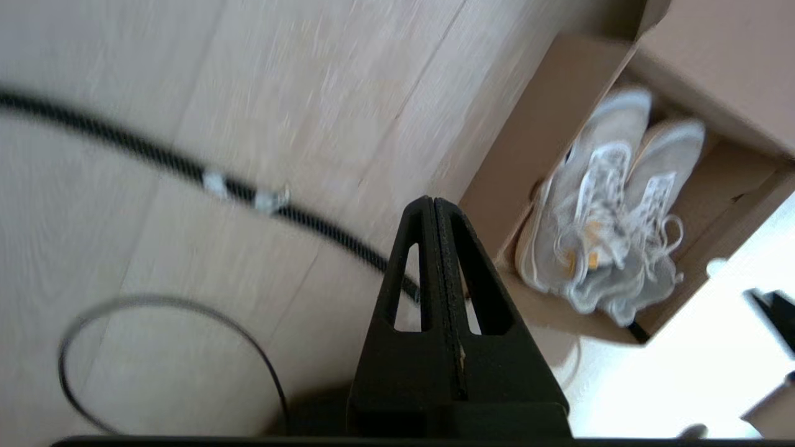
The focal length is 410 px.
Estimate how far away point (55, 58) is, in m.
0.376
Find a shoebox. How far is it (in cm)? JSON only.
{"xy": [710, 59], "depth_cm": 38.0}
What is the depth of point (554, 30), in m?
0.453
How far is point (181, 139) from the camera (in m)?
0.436
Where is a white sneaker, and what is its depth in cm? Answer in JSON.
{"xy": [572, 238], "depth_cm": 48.5}
